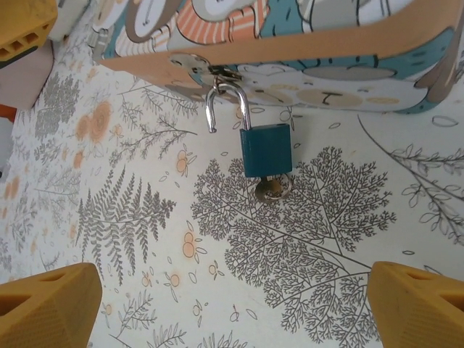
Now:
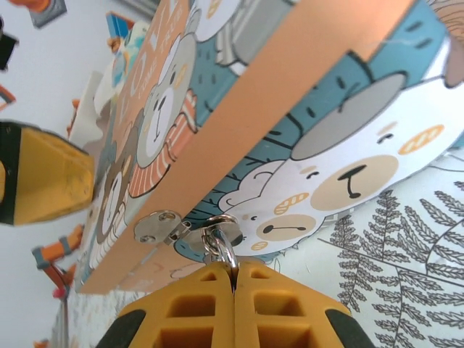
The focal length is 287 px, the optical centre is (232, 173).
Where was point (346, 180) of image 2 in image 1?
moved
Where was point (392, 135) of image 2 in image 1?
moved
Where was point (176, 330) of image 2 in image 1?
on the gripper
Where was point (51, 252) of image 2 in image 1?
out of view
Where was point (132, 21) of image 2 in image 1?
out of view
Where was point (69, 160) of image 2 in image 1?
out of view
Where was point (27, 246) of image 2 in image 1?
out of view
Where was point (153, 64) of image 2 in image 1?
out of view
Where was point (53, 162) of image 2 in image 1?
out of view
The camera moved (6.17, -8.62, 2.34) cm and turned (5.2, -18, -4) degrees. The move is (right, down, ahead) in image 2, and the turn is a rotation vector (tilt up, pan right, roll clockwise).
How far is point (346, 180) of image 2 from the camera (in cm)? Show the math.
Match in image 1: it moved, so can't triangulate
Estimated depth: about 8.8 cm
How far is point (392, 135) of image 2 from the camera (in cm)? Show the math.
Match in image 1: it moved, so can't triangulate
Estimated depth: about 7.3 cm
